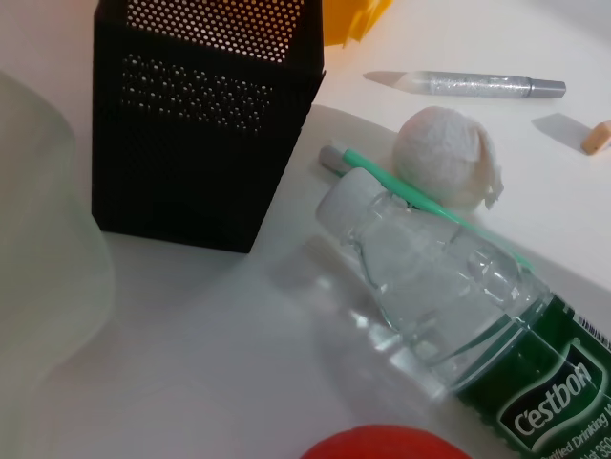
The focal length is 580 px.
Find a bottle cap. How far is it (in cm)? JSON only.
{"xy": [345, 205], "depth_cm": 25.2}
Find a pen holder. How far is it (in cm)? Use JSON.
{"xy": [206, 85], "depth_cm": 19.3}
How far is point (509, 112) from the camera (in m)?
0.39
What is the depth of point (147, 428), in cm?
21.7
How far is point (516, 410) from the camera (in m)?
0.22
